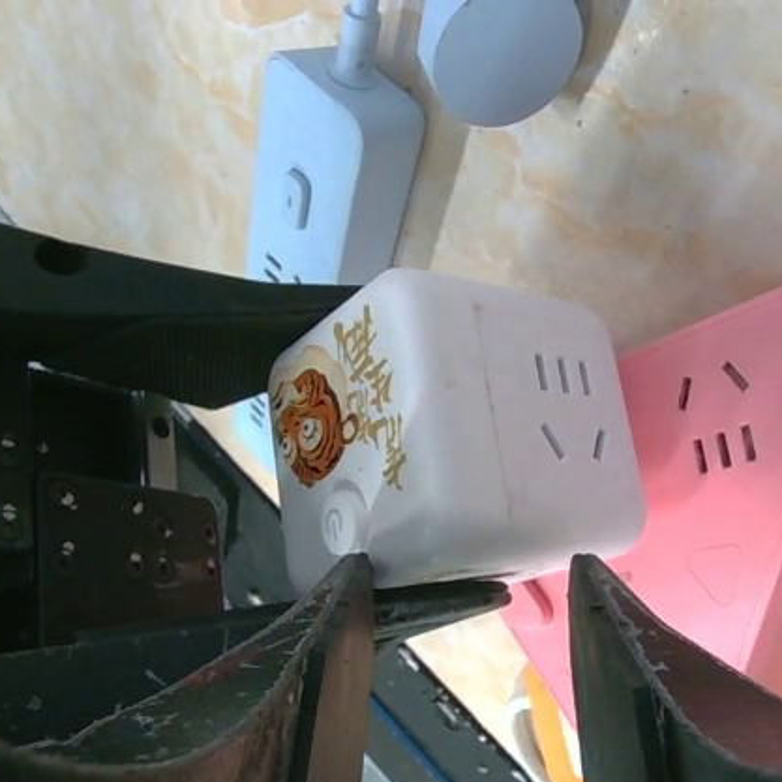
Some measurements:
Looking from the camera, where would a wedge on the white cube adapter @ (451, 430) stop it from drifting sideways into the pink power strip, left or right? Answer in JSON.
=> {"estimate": "right"}
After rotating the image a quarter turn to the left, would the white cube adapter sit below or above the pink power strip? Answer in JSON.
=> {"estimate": "below"}
